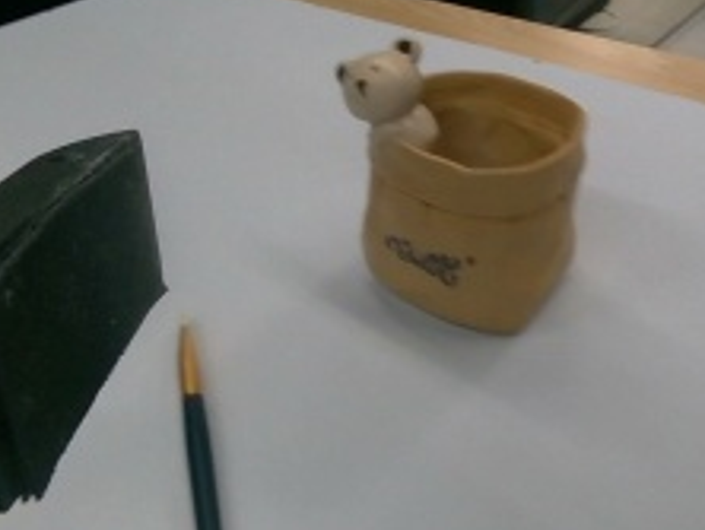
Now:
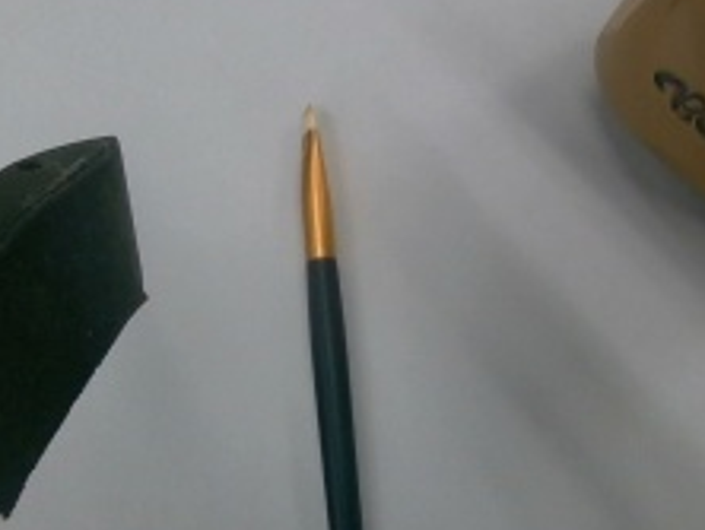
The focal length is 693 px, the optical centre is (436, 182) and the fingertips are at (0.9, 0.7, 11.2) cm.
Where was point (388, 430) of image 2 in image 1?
[244, 498]
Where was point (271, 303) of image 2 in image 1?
[157, 434]
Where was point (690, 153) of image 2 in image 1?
[417, 282]
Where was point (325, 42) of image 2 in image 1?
[194, 280]
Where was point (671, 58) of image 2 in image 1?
[387, 227]
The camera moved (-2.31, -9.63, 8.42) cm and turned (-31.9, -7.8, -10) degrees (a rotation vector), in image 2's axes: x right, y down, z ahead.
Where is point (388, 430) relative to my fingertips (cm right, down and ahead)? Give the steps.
In image 1: (244, 498)
Lens distortion: small
Corrected for the turn = (244, 498) rotated by (31.9, 7.8, 10) degrees = (340, 65)
Parallax in y = 65 − 430 = -365 px
Pixels from centre = 65 − 182 = -117 px
Depth = (focal length × move down − pixels from centre × move ahead) / parallax = (693 × (-9.63) − (-117) × 8.42) / (-365) = (-6673.59 − (-985.14)) / (-365) = -5688.45 / (-365) = 15.6 cm
Right of the camera = (x − centre x) × depth / focal length = (388 − 436) × 15.6 / 693 = -1.1 cm
Down from the camera = (y − centre y) × depth / focal length = (430 − 182) × 15.6 / 693 = 5.6 cm
From the fingertips = (right, down, depth) − fingertips = (-1.1, 5.6, 15.6) − (0.9, 0.7, 11.2) = (-2.0, 4.9, 4.4) cm
Is that point where the fingertips would close? no
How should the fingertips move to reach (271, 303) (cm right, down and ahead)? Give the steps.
In image 1: (157, 434)
Lens distortion: small
Corrected for the turn = (157, 434) rotated by (31.9, 7.8, 10) degrees = (265, -6)
Parallax in y = -6 − 303 = -309 px
Pixels from centre = -6 − 182 = -188 px
Depth = (focal length × move down − pixels from centre × move ahead) / parallax = (693 × (-9.63) − (-188) × 8.42) / (-309) = (-6673.59 − (-1582.96)) / (-309) = -5090.63 / (-309) = 16.5 cm
Right of the camera = (x − centre x) × depth / focal length = (271 − 436) × 16.5 / 693 = -3.9 cm
Down from the camera = (y − centre y) × depth / focal length = (303 − 182) × 16.5 / 693 = 2.9 cm
From the fingertips = (right, down, depth) − fingertips = (-3.9, 2.9, 16.5) − (0.9, 0.7, 11.2) = (-4.8, 2.2, 5.3) cm
Is that point where the fingertips would close? no
